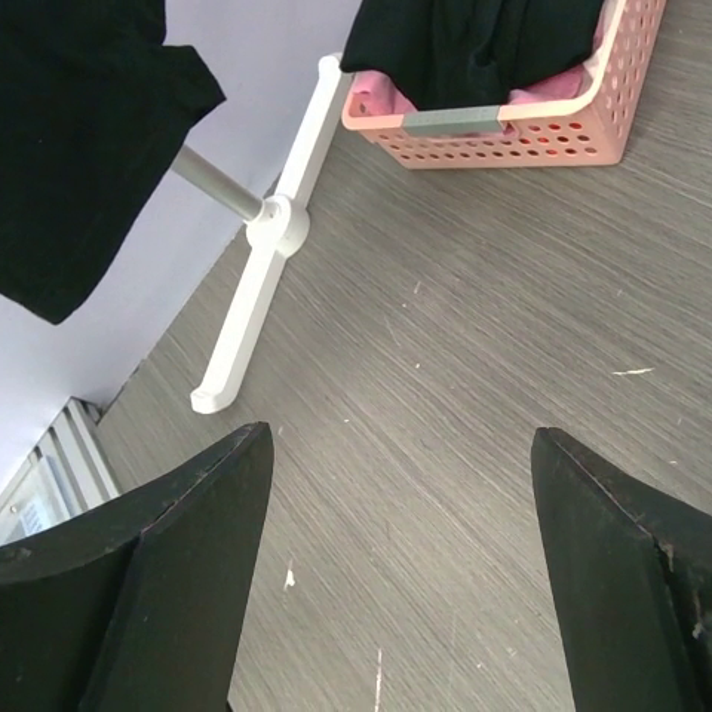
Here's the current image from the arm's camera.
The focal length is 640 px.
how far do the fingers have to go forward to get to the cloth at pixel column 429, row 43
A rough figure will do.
409 mm
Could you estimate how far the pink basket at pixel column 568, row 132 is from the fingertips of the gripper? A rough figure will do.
342 mm
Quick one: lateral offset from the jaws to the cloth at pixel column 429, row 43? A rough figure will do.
19 mm right
